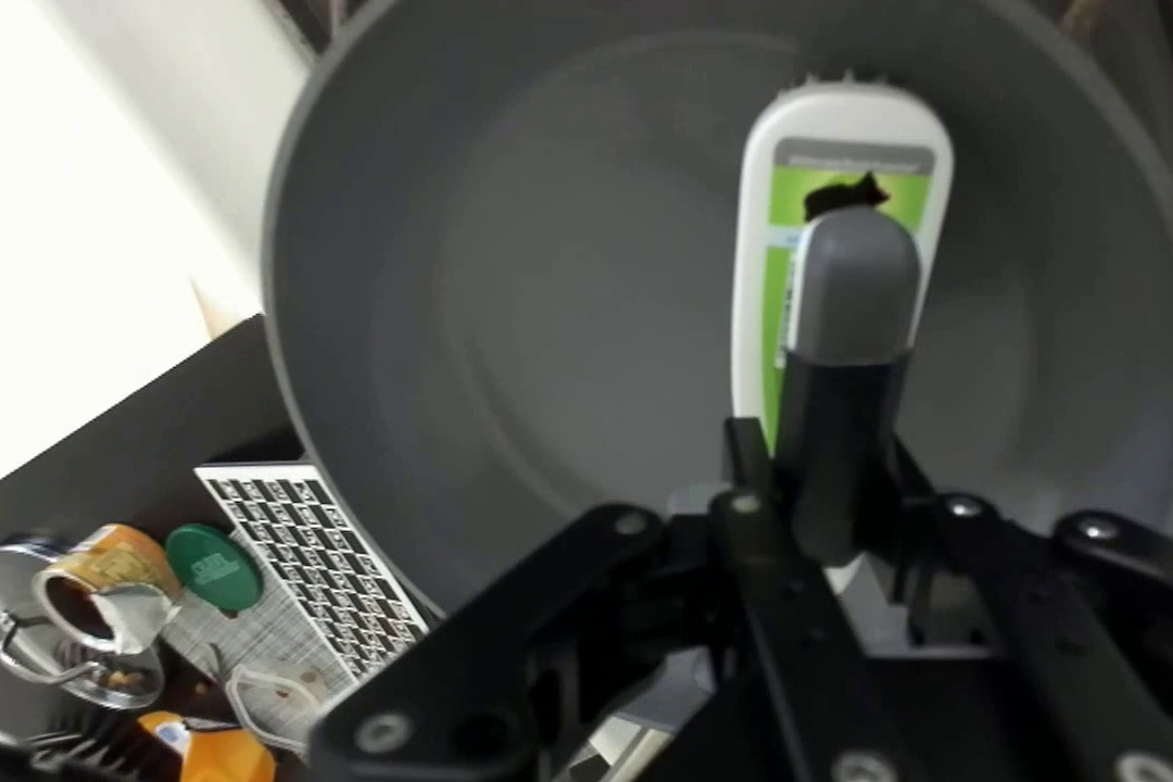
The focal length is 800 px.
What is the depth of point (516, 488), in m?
0.249
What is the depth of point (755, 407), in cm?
17.4
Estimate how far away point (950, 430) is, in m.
0.214
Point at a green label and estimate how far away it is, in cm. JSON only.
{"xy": [825, 172], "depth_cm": 14.7}
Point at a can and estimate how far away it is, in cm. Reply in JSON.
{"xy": [116, 560], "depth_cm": 66.1}
